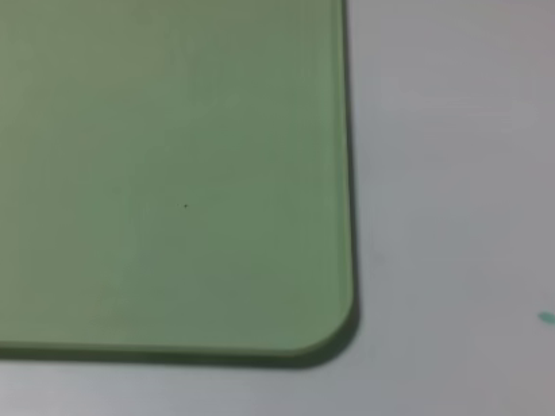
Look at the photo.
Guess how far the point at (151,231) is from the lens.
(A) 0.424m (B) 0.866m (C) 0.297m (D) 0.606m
A
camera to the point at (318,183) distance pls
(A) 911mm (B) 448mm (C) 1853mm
B
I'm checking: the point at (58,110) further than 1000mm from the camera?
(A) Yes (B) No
B
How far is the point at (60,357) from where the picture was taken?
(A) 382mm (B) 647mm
A
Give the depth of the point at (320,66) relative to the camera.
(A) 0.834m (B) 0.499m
B
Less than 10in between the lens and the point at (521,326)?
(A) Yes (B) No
B
